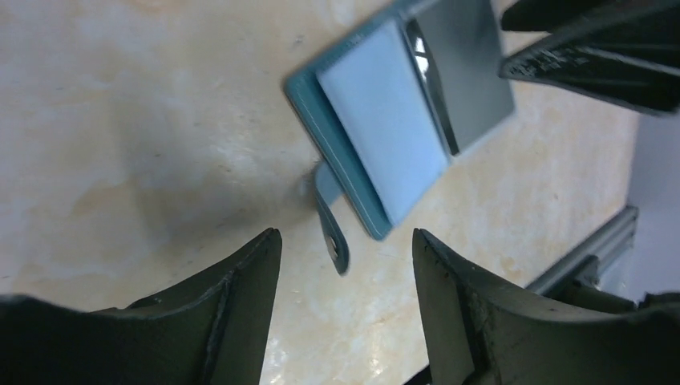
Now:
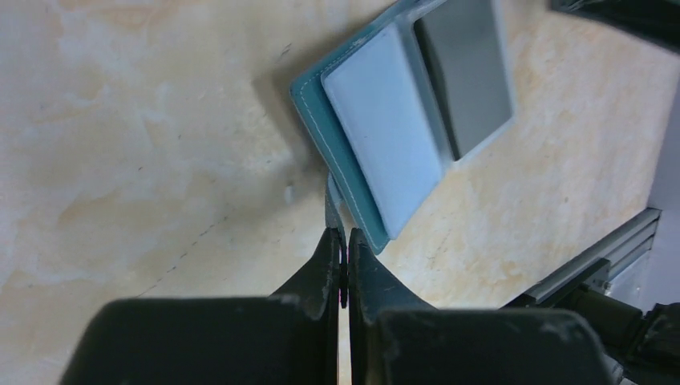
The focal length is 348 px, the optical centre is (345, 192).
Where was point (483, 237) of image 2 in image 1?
[483, 233]
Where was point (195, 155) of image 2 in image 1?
[211, 143]
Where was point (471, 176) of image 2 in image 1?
[470, 171]
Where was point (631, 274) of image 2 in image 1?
[617, 271]
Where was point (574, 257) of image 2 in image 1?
[565, 254]
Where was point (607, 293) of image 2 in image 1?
[597, 288]
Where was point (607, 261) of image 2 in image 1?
[595, 257]
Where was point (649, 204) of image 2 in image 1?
[628, 202]
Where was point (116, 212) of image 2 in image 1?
[132, 202]
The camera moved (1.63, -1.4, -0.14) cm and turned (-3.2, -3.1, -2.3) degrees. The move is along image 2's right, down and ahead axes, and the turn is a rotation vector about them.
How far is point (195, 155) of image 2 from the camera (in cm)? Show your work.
In image 1: (211, 143)
Lens distortion: small
With the camera's turn undone = (211, 143) rotated by (3.2, 3.1, 2.3) degrees = (233, 119)
Disparity in x = 233 - 195 = 38 px
Pixels from centre = 233 - 345 = -112 px
Depth = (focal length * move right - pixels from centre * move ahead) / disparity = (348 * 1.63 - (-112) * (-0.14)) / 38 = (567.24 - 15.68) / 38 = 551.56 / 38 = 14.5 cm
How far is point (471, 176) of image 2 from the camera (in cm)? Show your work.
In image 1: (470, 171)
Lens distortion: small
With the camera's turn undone = (470, 171) rotated by (3.2, 3.1, 2.3) degrees = (494, 156)
Disparity in x = 494 - 471 = 23 px
Pixels from centre = 494 - 345 = 149 px
Depth = (focal length * move right - pixels from centre * move ahead) / disparity = (348 * 1.63 - 149 * (-0.14)) / 23 = (567.24 - (-20.86)) / 23 = 588.1 / 23 = 25.6 cm
